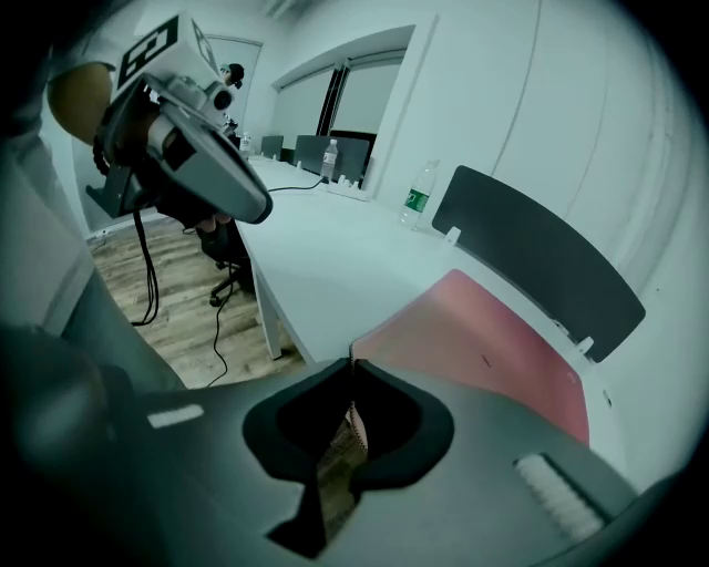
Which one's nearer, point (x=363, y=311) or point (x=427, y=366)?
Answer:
point (x=427, y=366)
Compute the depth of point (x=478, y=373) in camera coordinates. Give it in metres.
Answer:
approximately 0.158 m
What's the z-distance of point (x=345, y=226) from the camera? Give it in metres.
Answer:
approximately 0.384 m
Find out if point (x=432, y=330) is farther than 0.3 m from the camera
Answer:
no
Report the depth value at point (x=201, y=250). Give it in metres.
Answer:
approximately 1.229 m
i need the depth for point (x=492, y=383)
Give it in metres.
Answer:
approximately 0.149 m
